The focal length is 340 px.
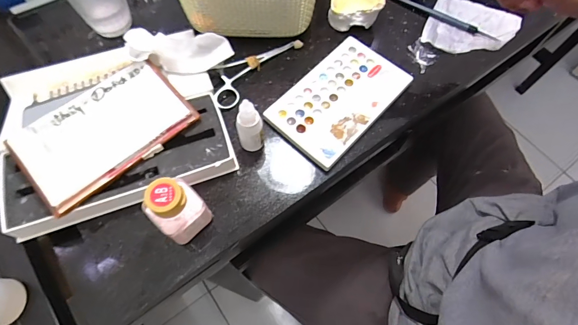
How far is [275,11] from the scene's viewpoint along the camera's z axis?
14.87 inches

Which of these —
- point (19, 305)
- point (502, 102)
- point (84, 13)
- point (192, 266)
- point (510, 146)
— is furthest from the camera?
point (502, 102)

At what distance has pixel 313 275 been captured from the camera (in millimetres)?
522

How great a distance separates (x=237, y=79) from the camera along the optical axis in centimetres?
39.2

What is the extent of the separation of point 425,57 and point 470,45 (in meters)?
0.06

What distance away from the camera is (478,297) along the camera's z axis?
1.197 feet

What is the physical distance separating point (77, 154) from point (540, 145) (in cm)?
150.0

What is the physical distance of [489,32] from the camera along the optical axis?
1.391 ft

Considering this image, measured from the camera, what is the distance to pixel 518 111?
1294 millimetres

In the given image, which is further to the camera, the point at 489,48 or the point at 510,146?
the point at 510,146

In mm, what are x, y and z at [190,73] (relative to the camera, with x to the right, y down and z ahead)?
(-111, -100, 378)

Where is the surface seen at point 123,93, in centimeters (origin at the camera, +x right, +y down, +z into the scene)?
(-16.6, -6.9, 33.8)

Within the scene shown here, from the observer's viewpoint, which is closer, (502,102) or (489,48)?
(489,48)

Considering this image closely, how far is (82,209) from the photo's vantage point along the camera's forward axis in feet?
1.01

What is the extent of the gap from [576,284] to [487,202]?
1.013 feet

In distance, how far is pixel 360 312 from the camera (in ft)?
1.63

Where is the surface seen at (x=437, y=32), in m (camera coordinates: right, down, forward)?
(0.189, -0.165, 0.429)

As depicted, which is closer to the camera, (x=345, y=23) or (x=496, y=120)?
(x=345, y=23)

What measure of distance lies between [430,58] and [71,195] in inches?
16.28

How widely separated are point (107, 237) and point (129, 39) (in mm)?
195

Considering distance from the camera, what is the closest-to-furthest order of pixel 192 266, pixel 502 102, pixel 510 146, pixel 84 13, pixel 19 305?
pixel 192 266 < pixel 19 305 < pixel 84 13 < pixel 510 146 < pixel 502 102

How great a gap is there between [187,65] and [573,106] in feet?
4.72

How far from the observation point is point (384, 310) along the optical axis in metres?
0.49
